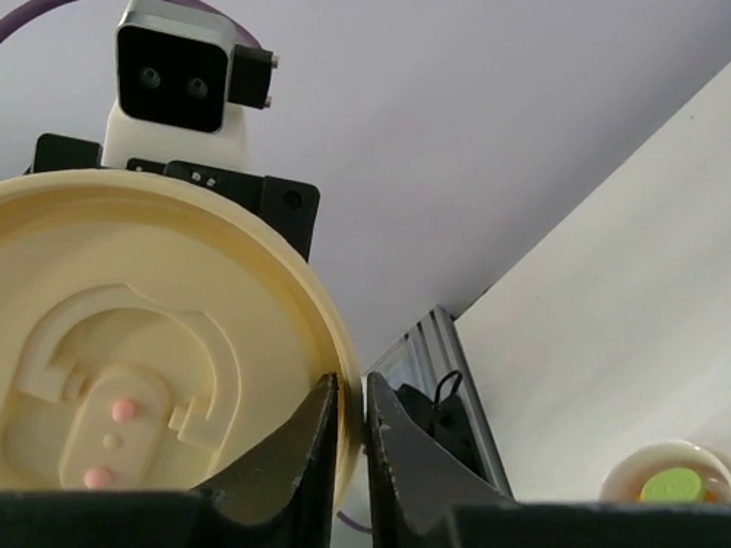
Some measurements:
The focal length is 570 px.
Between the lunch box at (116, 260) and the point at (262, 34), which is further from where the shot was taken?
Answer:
Probably the point at (262, 34).
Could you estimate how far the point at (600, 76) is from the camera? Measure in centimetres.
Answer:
I'd say 76.5 centimetres.
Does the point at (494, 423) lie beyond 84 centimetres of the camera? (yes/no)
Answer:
no
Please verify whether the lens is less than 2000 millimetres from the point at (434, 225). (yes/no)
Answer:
yes
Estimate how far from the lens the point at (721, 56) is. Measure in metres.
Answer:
Close to 0.760 metres.
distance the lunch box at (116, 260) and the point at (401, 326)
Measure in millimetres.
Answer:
Straight line: 819 millimetres.
